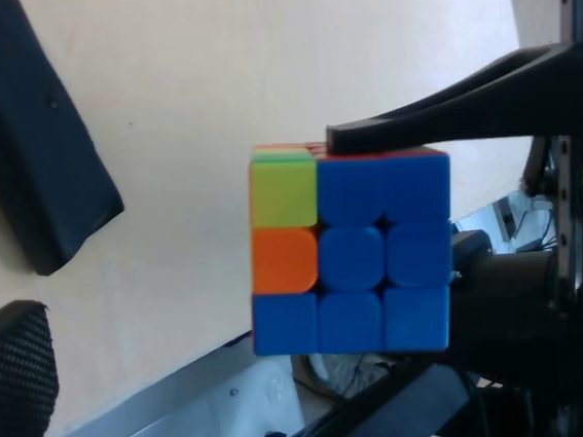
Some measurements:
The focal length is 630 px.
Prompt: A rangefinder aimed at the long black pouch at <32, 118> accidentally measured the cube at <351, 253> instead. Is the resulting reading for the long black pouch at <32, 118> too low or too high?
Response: too low

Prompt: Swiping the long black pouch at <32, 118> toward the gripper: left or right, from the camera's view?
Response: right

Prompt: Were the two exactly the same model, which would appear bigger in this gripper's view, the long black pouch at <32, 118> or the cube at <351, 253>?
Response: the cube

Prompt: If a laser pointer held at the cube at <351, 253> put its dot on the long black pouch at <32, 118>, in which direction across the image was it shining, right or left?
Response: left

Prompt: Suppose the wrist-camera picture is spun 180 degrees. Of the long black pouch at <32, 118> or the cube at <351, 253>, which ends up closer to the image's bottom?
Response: the long black pouch

